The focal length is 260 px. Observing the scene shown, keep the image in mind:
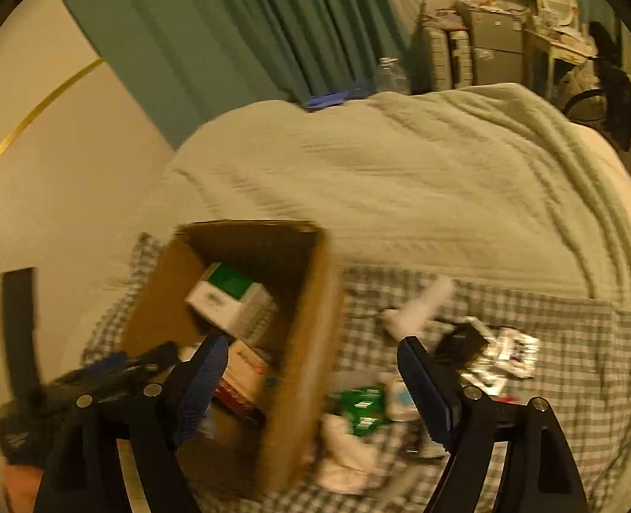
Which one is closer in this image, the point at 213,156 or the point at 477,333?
the point at 477,333

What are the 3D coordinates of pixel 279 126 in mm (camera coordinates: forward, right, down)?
(589, -87, -323)

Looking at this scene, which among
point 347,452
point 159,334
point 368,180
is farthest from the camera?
point 368,180

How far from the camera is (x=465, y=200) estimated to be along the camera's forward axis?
1.203 ft

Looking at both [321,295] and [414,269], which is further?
[414,269]

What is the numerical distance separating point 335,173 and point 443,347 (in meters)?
0.346

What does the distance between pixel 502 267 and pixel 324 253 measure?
0.262 meters

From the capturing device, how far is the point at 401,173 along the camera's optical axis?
16.87 inches

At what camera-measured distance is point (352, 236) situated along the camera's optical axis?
0.389 meters

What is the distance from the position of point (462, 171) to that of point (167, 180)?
2.256 feet

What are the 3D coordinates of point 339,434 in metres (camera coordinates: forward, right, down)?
(0.221, 0.025, 0.180)

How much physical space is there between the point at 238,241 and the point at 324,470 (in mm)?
280

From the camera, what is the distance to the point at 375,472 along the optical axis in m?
0.203

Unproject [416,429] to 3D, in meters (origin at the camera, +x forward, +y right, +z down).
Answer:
(0.234, 0.115, 0.196)

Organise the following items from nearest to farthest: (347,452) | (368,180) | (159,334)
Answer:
1. (347,452)
2. (159,334)
3. (368,180)

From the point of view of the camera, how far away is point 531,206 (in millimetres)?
324

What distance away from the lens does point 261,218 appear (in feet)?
1.496

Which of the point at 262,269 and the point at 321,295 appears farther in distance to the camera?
the point at 262,269

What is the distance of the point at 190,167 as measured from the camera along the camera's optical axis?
59.1 centimetres

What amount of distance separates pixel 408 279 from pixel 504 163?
312 millimetres

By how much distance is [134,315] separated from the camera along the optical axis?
26.1cm

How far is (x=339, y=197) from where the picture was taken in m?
0.433

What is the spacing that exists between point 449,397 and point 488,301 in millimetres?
296
